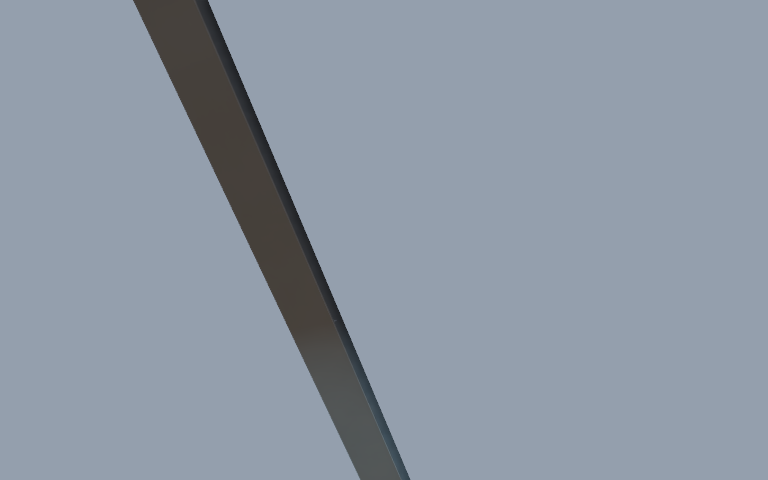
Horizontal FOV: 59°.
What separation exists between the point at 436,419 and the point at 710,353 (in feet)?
0.964

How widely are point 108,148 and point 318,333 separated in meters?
0.269

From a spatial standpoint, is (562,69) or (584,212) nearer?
(562,69)

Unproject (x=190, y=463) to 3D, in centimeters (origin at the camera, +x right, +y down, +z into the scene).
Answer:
(-24.5, 28.3, 85.8)

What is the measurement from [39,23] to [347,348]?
1.351 feet

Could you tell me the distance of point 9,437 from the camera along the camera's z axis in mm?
877

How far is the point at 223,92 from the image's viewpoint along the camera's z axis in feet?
1.862

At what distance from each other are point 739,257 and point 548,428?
0.900 ft

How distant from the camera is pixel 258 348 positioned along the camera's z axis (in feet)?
2.435

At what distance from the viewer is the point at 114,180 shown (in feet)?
2.144

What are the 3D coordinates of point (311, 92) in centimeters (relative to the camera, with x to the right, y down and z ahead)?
(-6.2, -12.7, 58.2)

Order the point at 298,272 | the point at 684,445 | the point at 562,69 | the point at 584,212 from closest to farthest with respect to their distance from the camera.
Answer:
the point at 562,69 → the point at 584,212 → the point at 298,272 → the point at 684,445

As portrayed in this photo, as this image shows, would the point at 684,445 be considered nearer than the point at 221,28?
No

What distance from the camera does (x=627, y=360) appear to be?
2.254 feet

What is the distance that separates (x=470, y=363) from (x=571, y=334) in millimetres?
109

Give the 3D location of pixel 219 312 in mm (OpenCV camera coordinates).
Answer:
(-175, 77, 723)

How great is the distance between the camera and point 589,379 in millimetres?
706

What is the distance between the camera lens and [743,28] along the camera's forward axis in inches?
20.16

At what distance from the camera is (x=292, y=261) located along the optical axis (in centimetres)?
64.8

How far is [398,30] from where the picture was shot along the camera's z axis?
545 millimetres

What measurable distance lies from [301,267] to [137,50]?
0.241m

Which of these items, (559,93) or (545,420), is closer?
(559,93)

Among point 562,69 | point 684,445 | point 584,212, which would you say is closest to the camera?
point 562,69
